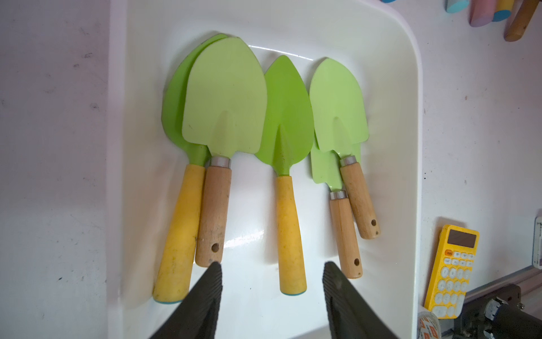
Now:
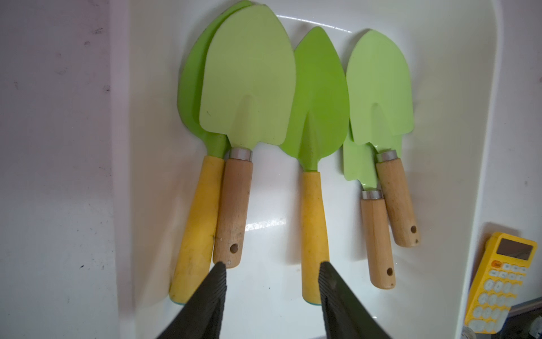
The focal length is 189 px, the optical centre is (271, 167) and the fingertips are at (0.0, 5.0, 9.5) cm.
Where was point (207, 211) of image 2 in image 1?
[189, 214]
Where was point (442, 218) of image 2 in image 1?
[395, 211]
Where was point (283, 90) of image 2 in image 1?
[256, 106]
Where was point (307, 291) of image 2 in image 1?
[283, 283]
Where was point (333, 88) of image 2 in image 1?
[299, 104]
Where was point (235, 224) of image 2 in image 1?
[216, 225]
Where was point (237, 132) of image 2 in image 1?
[216, 143]
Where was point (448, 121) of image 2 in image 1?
[392, 131]
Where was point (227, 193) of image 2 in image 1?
[209, 197]
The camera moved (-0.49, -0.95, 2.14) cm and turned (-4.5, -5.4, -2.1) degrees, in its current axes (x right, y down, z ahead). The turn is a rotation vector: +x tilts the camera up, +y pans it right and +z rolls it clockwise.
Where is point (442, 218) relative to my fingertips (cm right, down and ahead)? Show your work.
In image 1: (395, 211)
Lens distortion: small
Without the rotation = (395, 211) rotated by (4.5, 5.4, 2.1) degrees = (418, 203)
Shift in x = 418 - 442 = -24 px
Pixels from centre = 418 - 271 = 147 px
Depth = (focal length · move right - pixels from centre · move ahead) / shift = (189 · (-0.49) - 147 · 2.14) / (-24) = (-92.61 - 314.58) / (-24) = -407.19 / (-24) = 17.0 cm
Right of the camera ≈ 15.4 cm
Down from the camera ≈ 4.4 cm
Offset = (right, down, depth) - fingertips = (15.4, 4.4, 17.0) - (0.0, 5.0, 9.5) = (15.4, -0.6, 7.5) cm
Would closing now pinch that exact spot? no
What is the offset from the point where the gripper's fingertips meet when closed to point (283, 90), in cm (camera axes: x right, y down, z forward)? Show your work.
In image 1: (256, 106)
Lens distortion: small
Without the rotation = (256, 106) rotated by (4.5, 5.4, 2.1) degrees = (276, 89)
Shift in x = 276 - 283 = -7 px, too small to triangulate
Estimated depth ≈ 15.3 cm
Right of the camera ≈ 1.0 cm
Down from the camera ≈ -5.8 cm
Offset = (right, down, depth) - fingertips = (1.0, -5.8, 15.3) - (0.0, 5.0, 9.5) = (1.0, -10.8, 5.8) cm
Would closing now pinch that exact spot? no
